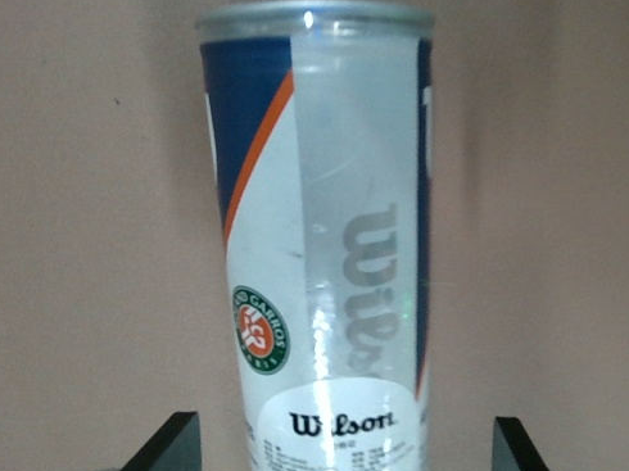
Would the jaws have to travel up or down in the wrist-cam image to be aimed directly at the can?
up

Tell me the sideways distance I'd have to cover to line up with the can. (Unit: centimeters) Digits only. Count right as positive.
-0.4

